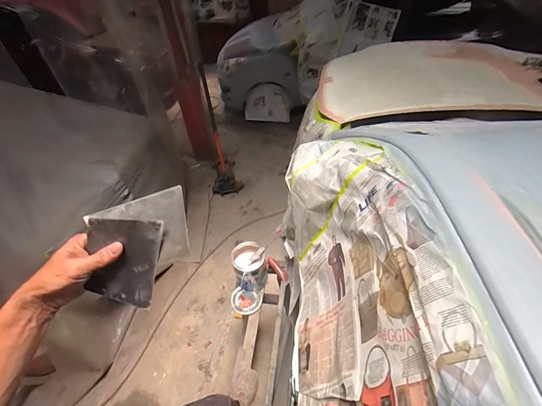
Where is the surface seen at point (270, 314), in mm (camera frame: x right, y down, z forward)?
(-6, 801, 2030)

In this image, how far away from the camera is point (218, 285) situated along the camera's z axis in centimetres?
220.2

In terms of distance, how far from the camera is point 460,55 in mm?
1738

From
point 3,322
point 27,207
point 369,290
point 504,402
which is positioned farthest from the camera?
point 27,207

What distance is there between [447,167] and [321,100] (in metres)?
1.187

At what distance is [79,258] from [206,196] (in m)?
2.433

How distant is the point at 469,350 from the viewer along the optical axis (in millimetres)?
360

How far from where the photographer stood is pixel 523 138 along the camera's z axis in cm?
57.7

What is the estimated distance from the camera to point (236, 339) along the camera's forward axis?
1.928m

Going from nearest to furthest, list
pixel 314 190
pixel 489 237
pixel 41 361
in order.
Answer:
pixel 489 237 < pixel 314 190 < pixel 41 361

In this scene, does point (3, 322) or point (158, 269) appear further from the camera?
point (158, 269)

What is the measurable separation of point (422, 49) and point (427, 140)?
1.517 m

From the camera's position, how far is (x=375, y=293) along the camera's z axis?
602 mm

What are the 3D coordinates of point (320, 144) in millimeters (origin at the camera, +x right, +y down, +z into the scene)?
(195, -229, 1108)

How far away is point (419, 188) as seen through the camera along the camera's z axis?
1.846ft

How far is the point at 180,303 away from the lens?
212.4 centimetres

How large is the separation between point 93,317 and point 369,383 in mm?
1930

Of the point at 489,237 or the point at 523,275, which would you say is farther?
the point at 489,237

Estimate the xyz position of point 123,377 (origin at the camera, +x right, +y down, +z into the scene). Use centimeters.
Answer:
(-96.8, 114.8, 185.6)

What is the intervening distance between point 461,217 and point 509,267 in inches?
4.19

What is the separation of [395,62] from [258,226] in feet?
5.239

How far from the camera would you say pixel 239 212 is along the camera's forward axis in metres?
2.685

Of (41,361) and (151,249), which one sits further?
(41,361)
